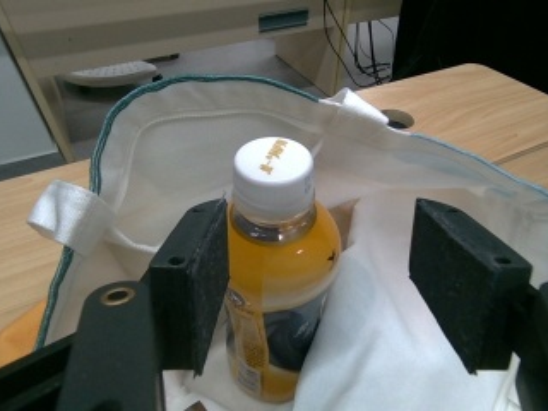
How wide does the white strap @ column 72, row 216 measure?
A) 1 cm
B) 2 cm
B)
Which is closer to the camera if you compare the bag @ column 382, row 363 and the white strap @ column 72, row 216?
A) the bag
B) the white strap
B)
